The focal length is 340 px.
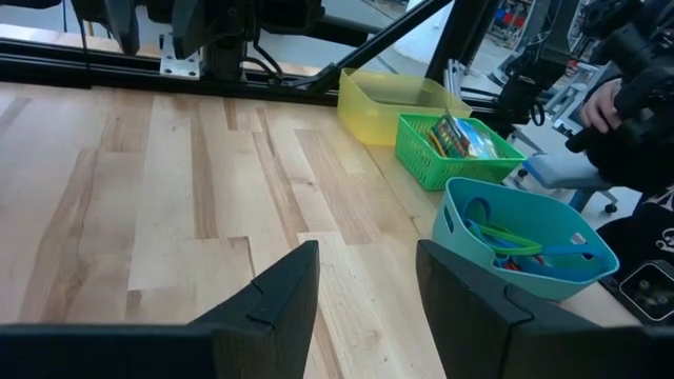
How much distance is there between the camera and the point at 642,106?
0.339 meters

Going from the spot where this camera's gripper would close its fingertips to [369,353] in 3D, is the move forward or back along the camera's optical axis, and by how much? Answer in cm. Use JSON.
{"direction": "forward", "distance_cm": 13.1}

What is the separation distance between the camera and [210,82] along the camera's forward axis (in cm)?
47.4

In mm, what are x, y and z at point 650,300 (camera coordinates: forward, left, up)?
(332, -305, -106)

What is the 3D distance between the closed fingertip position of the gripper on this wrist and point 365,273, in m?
0.197

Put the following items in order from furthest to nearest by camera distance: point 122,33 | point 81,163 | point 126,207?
1. point 81,163
2. point 126,207
3. point 122,33

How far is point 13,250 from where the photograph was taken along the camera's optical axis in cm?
23.4

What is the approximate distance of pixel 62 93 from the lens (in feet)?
1.304

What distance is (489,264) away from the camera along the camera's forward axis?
0.929 ft

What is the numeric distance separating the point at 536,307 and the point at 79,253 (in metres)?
0.290

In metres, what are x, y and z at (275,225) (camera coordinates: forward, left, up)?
(0.316, 0.060, -0.031)

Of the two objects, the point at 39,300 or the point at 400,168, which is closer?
the point at 39,300

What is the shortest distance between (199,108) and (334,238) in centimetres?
26.7

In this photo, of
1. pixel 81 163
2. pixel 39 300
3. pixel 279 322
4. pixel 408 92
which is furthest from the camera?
pixel 408 92

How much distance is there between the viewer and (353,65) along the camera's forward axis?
0.531m

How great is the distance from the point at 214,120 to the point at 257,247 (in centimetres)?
22.2

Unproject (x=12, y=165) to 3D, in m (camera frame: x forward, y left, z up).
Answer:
(0.293, 0.285, 0.023)

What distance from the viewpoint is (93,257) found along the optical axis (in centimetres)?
24.5

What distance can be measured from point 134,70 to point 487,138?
0.487 m

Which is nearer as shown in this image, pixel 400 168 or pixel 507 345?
pixel 507 345

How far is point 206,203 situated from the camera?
0.316 m

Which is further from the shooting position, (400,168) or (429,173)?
(400,168)

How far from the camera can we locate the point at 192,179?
33.7 cm

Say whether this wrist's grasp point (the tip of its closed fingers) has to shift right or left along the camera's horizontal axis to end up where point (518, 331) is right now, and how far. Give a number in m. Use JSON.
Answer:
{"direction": "right", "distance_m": 0.020}

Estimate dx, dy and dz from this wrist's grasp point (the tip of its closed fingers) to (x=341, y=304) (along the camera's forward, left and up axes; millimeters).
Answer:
(158, 9, -69)

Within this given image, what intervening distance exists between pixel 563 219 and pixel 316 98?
1.237ft

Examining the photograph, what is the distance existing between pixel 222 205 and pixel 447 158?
0.817ft
